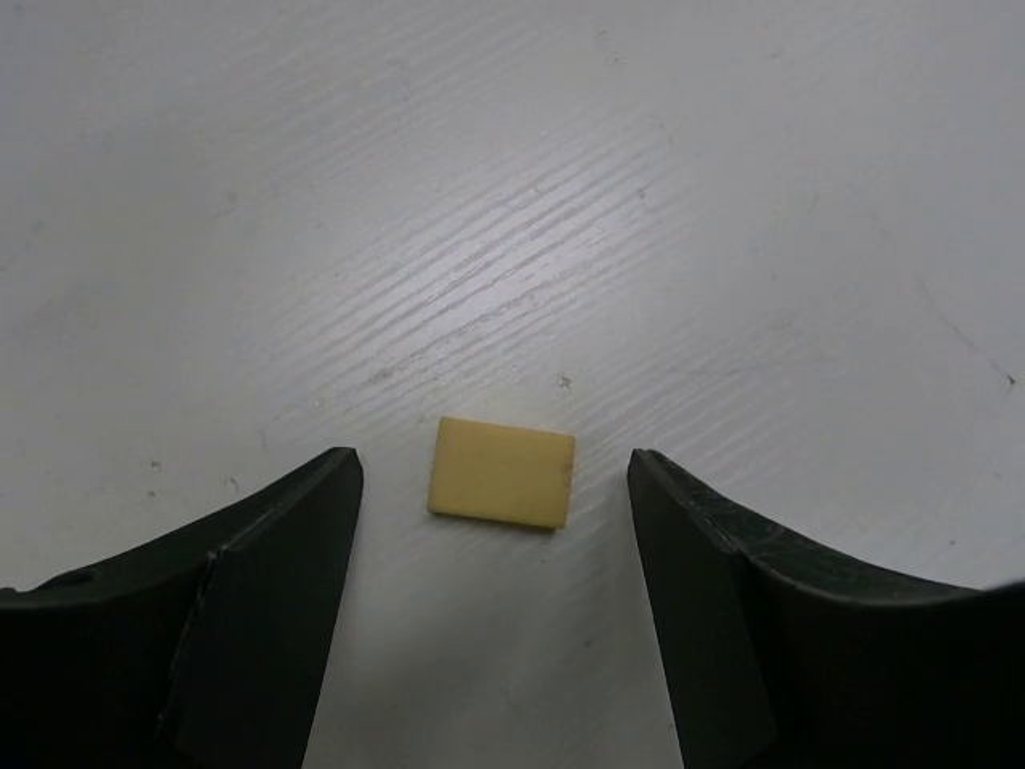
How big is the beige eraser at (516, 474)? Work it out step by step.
True size ≈ 3.1 cm
Opposite edges: (434, 464), (571, 482)
Apparent size = √((571 − 434)² + (482 − 464)²) = 138 px
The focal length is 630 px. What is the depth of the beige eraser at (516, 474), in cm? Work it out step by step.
Depth = focal length × true size ÷ apparent size = 630 × 3.1 ÷ 138 = 14.2 cm
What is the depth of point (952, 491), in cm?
16.6
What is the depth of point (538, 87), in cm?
16.9
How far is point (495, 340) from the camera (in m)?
0.159
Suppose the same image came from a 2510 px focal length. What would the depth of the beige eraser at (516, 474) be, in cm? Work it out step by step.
Depth = focal length × true size ÷ apparent size = 2510 × 3.1 ÷ 138 = 56.4 cm
